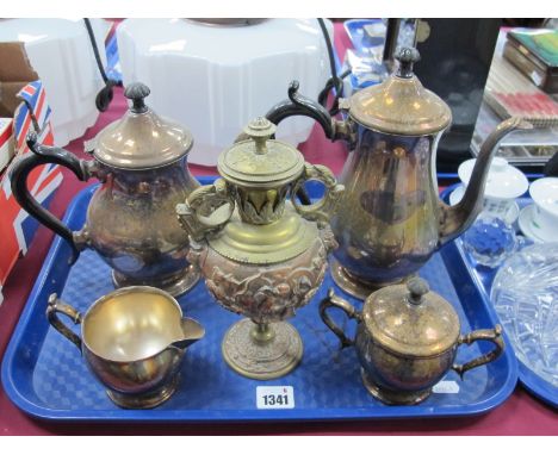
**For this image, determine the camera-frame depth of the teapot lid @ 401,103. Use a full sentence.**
The distance between the camera and the teapot lid @ 401,103 comes out to 75.8 cm.

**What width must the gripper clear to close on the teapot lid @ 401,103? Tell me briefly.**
For the teapot lid @ 401,103, the width is 9.6 cm.

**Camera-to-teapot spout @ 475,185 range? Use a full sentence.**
The distance between the camera and the teapot spout @ 475,185 comes out to 81.7 cm.

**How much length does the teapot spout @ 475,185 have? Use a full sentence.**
The true length of the teapot spout @ 475,185, not its pixel size, is 14.8 cm.

